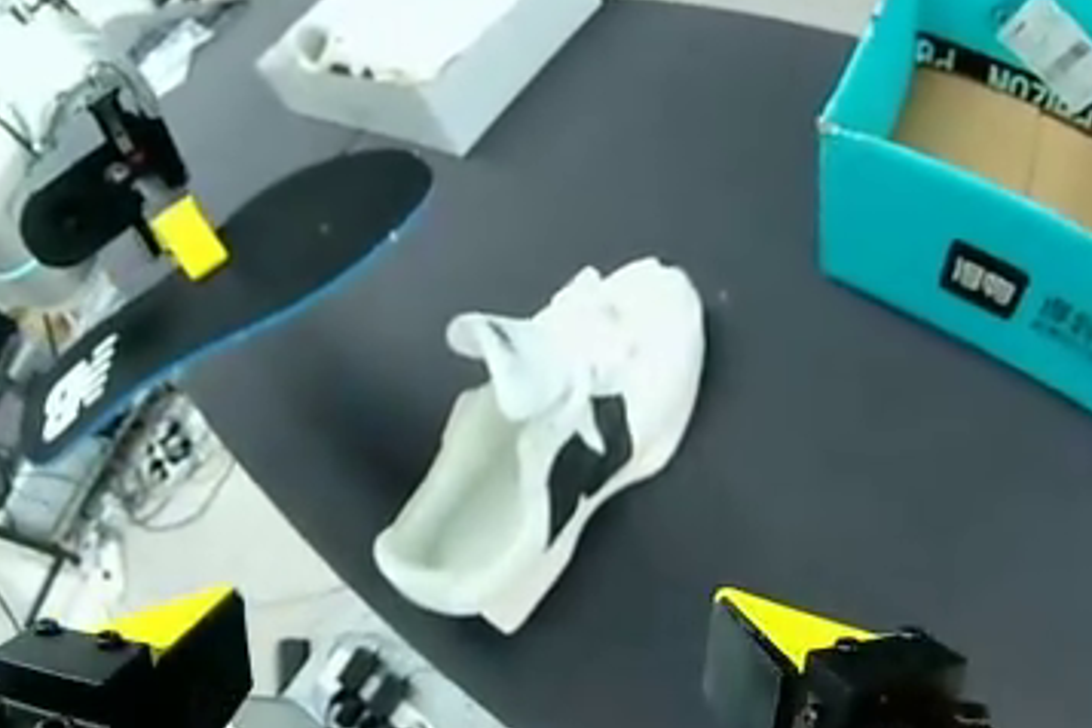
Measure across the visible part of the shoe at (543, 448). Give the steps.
Real span ≈ 24.3 cm
Edges: (486, 618), (602, 276)
Span in the image = √((602 - 486)² + (618 - 276)²) = 361 px
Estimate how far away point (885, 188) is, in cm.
32.2
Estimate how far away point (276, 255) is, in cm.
30.5
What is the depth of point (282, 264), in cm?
30.0
